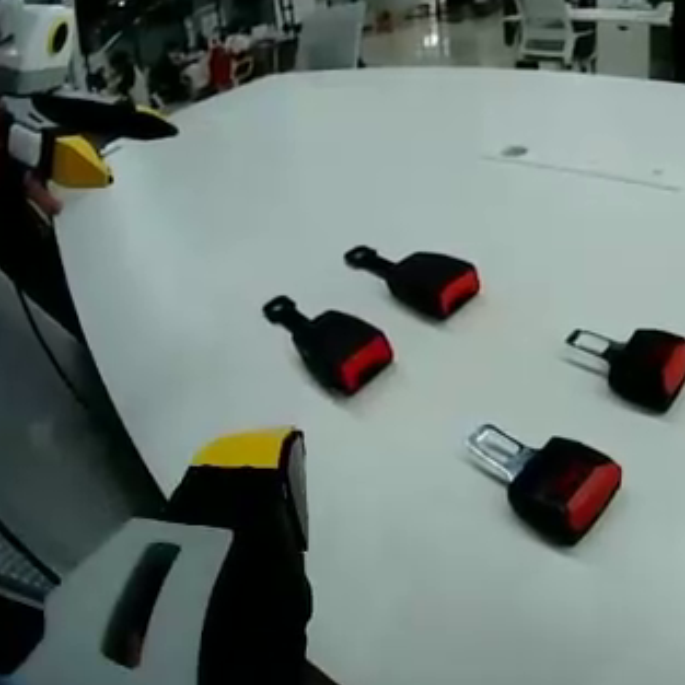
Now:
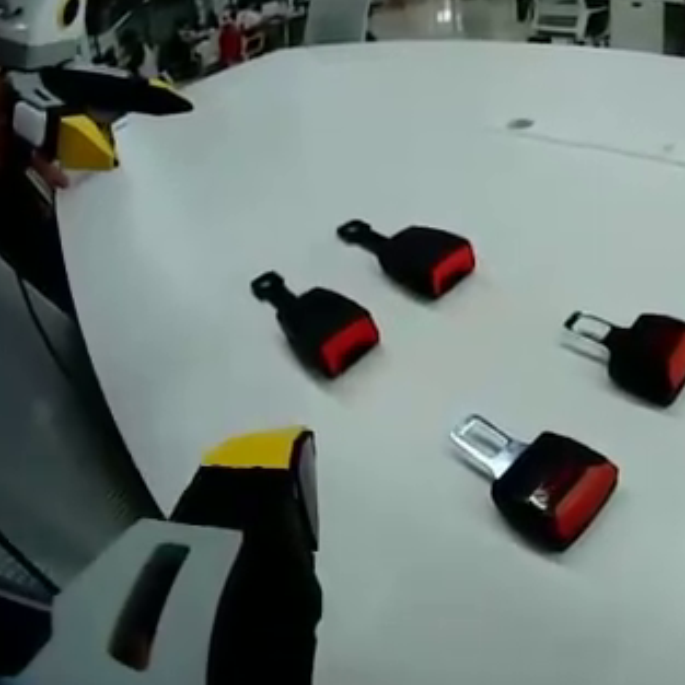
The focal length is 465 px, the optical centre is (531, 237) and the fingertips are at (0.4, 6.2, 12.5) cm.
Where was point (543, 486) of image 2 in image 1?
[553, 487]
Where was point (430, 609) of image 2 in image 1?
[451, 603]
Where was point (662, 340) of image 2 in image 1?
[656, 352]
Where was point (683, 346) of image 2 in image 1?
[676, 358]
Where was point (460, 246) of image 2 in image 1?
[465, 270]
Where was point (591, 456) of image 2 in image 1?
[598, 457]
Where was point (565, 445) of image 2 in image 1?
[573, 448]
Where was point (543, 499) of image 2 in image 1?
[555, 497]
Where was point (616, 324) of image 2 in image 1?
[613, 340]
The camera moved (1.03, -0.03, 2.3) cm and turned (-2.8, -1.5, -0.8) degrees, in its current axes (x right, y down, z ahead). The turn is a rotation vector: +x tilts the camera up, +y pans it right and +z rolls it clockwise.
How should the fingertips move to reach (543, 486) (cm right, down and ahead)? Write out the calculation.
Same point in image 1: (553, 487)
Lens distortion: noticeable, but triangulation still works here
Corrected for the turn = (553, 487) rotated by (2.8, 1.5, 0.8) degrees = (561, 459)
Shift in y = 459 - 486 = -27 px
Pixels from centre = 459 - 237 = 222 px
Depth = (focal length * move down - pixels from centre * move ahead) / shift = (465 * (-0.03) - 222 * 2.3) / (-27) = (-13.95 - 510.6) / (-27) = -524.55 / (-27) = 19.4 cm
Right of the camera ~ 0.6 cm
Down from the camera ~ 11.6 cm
Offset = (right, down, depth) - fingertips = (0.6, 11.6, 19.4) - (0.4, 6.2, 12.5) = (0.2, 5.4, 6.9) cm
Between the fingers? no
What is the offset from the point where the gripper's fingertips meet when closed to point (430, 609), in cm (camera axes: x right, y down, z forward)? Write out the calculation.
Same point in image 1: (451, 603)
Lens distortion: too large to triangulate
Estimated depth ~ 16.2 cm
Right of the camera ~ -4.7 cm
Down from the camera ~ 17.5 cm
Offset = (right, down, depth) - fingertips = (-4.7, 17.5, 16.2) - (0.4, 6.2, 12.5) = (-5.1, 11.3, 3.7) cm
Between the fingers? no
